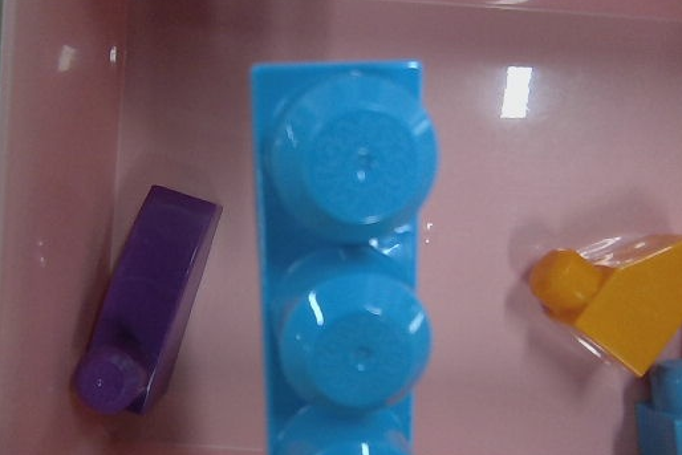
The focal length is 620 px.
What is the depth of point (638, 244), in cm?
29.3
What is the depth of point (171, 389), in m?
0.30
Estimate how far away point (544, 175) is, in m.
0.30
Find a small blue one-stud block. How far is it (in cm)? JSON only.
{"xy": [680, 422], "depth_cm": 27.0}
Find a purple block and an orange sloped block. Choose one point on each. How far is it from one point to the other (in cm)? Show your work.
Purple block: at (125, 369), depth ~ 24.3 cm
Orange sloped block: at (629, 299), depth ~ 26.7 cm
Offset in the image plane ~ 21.3 cm
Depth offset = 26.7 - 24.3 = 2.4 cm
Straight-line distance = sqrt(offset in the image plane**2 + depth offset**2) = sqrt(21.3**2 + 2.4**2) = 21.4 cm
